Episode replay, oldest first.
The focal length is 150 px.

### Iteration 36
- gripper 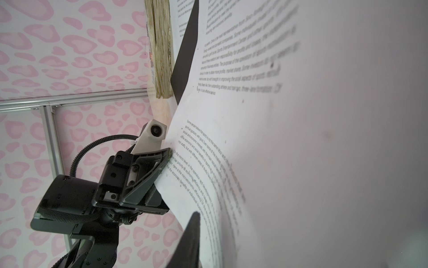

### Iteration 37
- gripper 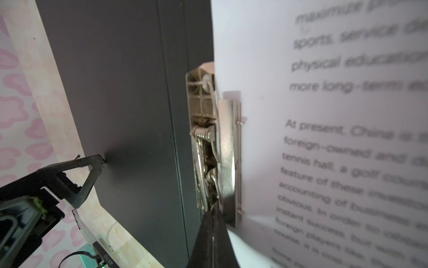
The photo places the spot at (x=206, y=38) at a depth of 2.6 inches.
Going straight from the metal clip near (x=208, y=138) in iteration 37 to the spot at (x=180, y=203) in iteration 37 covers 2.6 inches.
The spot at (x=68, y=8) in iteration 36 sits 13.8 inches from the camera.
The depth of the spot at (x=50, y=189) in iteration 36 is 8.0 inches.
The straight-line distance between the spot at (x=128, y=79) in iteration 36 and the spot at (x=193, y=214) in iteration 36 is 29.1 inches.
